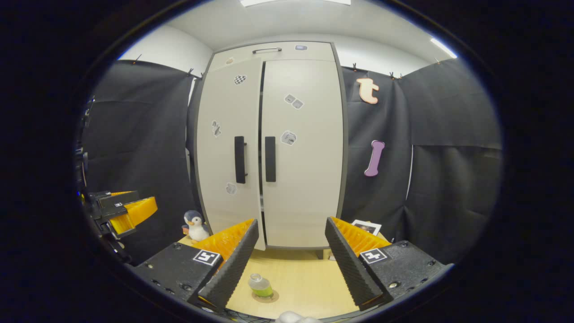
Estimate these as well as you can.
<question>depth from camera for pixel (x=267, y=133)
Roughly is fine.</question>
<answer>It's about 41 cm away.</answer>
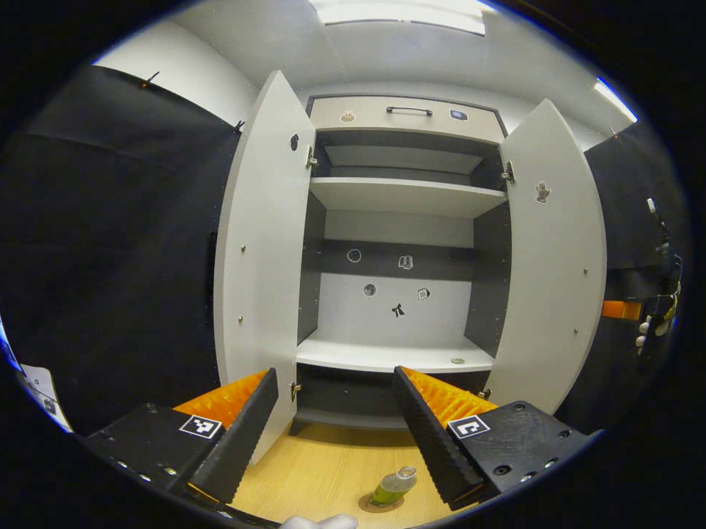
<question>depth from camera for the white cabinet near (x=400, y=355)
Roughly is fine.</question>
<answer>It's about 51 cm away.</answer>
